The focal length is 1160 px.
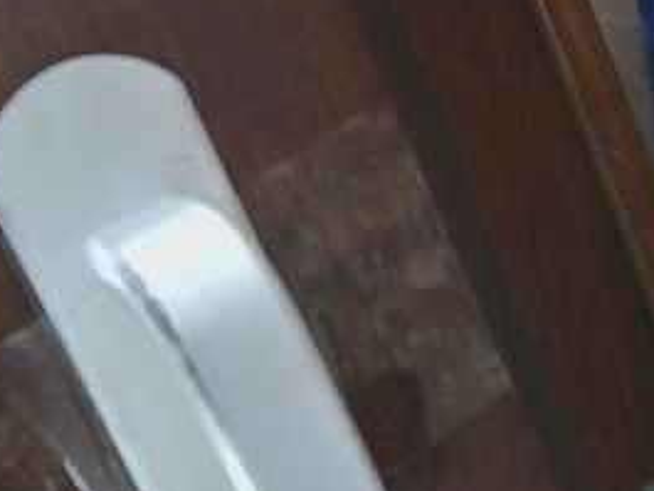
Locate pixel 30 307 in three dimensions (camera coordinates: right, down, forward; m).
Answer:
(-0.040, 0.008, 0.152)

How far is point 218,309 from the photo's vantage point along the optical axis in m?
0.131

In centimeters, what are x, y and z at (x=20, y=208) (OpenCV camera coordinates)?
(-3.9, -0.5, 14.6)

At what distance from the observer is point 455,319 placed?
0.182 meters

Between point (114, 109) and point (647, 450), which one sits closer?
point (114, 109)

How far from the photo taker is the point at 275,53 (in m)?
0.163

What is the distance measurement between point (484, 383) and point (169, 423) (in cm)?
6.0

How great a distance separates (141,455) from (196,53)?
5.5 cm

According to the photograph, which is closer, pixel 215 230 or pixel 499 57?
pixel 215 230

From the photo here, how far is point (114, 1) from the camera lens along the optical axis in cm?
15.2

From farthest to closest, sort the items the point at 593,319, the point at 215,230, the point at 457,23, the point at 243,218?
the point at 593,319
the point at 457,23
the point at 243,218
the point at 215,230

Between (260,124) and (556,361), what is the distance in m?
0.173

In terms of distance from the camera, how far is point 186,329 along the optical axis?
0.130 metres

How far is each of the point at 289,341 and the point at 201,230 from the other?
17 millimetres

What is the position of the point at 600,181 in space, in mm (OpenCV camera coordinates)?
(72, -17, 311)

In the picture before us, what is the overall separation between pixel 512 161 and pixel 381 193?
5.39 inches

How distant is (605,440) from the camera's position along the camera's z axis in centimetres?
32.2

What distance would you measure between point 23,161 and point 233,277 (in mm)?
34

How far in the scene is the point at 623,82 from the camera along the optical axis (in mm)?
307

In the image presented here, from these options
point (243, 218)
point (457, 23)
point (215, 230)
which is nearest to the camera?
point (215, 230)

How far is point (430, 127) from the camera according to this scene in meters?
0.294

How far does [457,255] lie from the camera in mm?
301

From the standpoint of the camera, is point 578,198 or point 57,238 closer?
point 57,238
